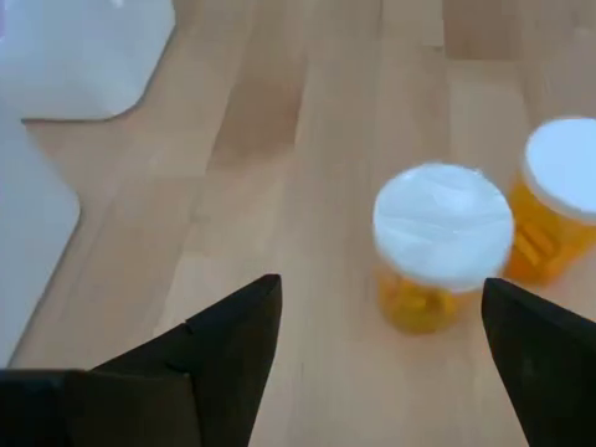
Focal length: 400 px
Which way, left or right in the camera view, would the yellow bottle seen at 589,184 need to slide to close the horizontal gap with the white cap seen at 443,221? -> left
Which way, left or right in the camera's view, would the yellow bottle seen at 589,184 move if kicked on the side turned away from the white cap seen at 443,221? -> left
